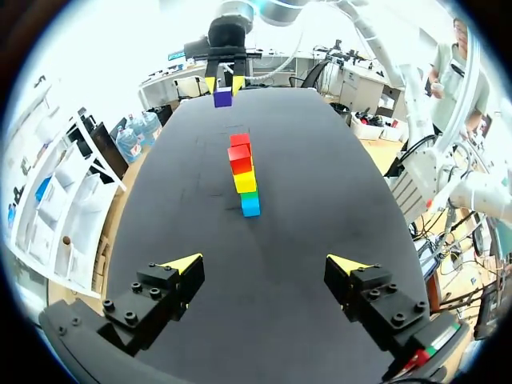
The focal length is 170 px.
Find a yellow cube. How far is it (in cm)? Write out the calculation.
Location: (244, 180)
Edge pixels: (234, 182), (255, 178)
Span in the image = √((255 − 234)² + (182 − 178)²) = 21 px
Actual span ≈ 3.1 cm
Distance = focal length × actual span ÷ span in the image = 170 × 3.1 ÷ 21 = 25.1 cm
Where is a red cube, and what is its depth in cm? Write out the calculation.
Location: (238, 154)
Edge pixels: (229, 161), (250, 157)
Span in the image = √((250 − 229)² + (161 − 157)²) = 21 px
Actual span ≈ 2.9 cm
Distance = focal length × actual span ÷ span in the image = 170 × 2.9 ÷ 21 = 23.5 cm
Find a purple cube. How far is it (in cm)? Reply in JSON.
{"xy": [222, 99], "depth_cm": 25.1}
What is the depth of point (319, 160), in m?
0.397
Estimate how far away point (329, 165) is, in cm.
38.7
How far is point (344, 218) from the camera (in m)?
0.301
